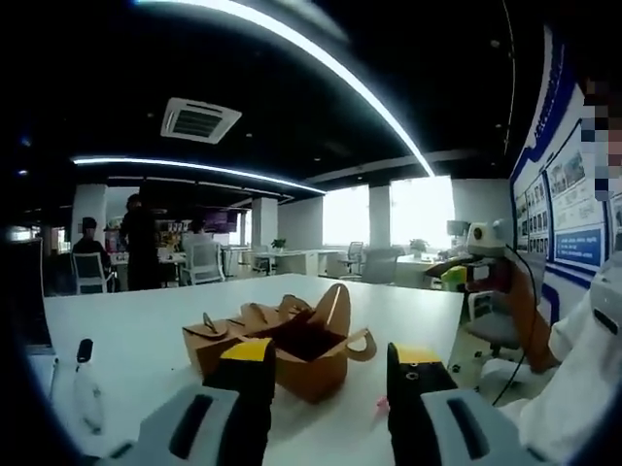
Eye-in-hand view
### Checking: how far is pixel (362, 224) from my camera right now? Round it.
Roughly 513 centimeters from the viewpoint.

### What's the difference between how far pixel (320, 184) is and how far pixel (450, 230) is from the camera? Round it.
Roughly 192 centimeters farther from the camera.

### Could you estimate how far pixel (466, 354) is from the camera? Round it.
Around 132 centimeters.

### How far away does pixel (162, 316) sit from the point where this was shot? Round it.
Depth: 47 centimeters.

### How far does the camera sit from pixel (383, 175)? Round it.
Roughly 458 centimeters.

### Are the camera and pixel (188, 283) separated by more than 300 centimeters? (Y/N)
N

